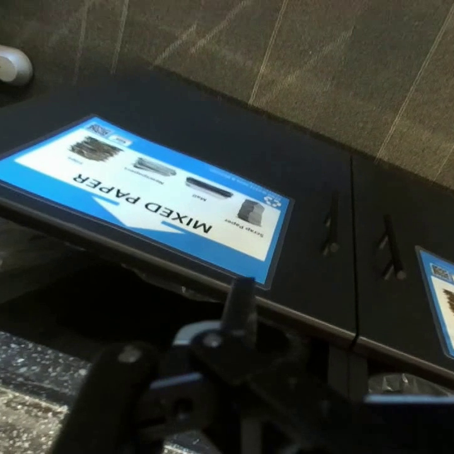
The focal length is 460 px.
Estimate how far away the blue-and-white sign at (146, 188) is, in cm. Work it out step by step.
True size ≈ 27.9 cm
Edges: (35, 144), (280, 241)
Size in the image = √((280 - 35)² + (241 - 144)²) = 264 px
Distance from the camera = focal length · true size / size in the image = 460 · 27.9 / 264 = 48.6 cm
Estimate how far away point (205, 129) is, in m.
0.729
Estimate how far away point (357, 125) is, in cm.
100.6
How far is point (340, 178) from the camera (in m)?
0.790
